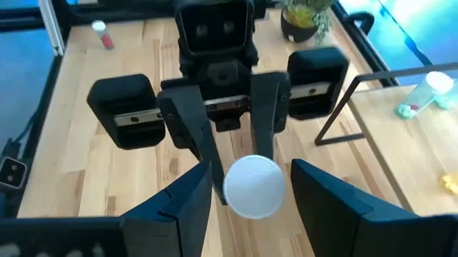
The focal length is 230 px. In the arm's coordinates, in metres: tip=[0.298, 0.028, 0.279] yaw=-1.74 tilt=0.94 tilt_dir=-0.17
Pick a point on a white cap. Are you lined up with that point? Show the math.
White cap: at (253, 188)
Spot straight below the gripper: (256, 168)
Offset right in the picture ≈ -0.001 m
Offset up in the picture ≈ -0.009 m
Picture right, in the arm's axes = (cos(yaw), sin(yaw)) = (cos(-1.74), sin(-1.74)) = (-0.168, -0.986)
Picture up, in the arm's axes = (-sin(yaw), cos(yaw)) = (0.986, -0.168)
Move = offset right × picture right + offset up × picture up = -0.001 × (-0.168, -0.986) + (-0.009) × (0.986, -0.168) = (-0.009, 0.002) m
Goal = tip + move = (0.298, 0.028) + (-0.009, 0.002) = (0.289, 0.030) m
Distance to move = √((-0.009)² + 0.002²) = 0.009 m
Lined up (within 0.02 m)? 0.009 < 0.02, so yes
